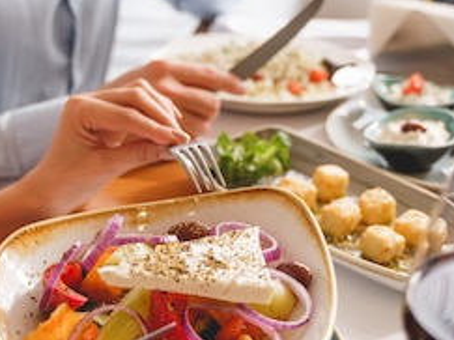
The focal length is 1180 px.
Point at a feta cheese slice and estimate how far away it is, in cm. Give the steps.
Position in the image: (195, 268)
Edge pixels: (101, 266), (266, 268)
Size in the image = √((266 − 101)² + (268 − 266)²) = 165 px
Physical size ≈ 9.0 cm
Depth = focal length × physical size ÷ size in the image = 1180 × 9.0 ÷ 165 = 64.4 cm
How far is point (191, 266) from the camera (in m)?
0.644
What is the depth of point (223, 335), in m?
0.647
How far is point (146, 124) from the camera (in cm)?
82.6
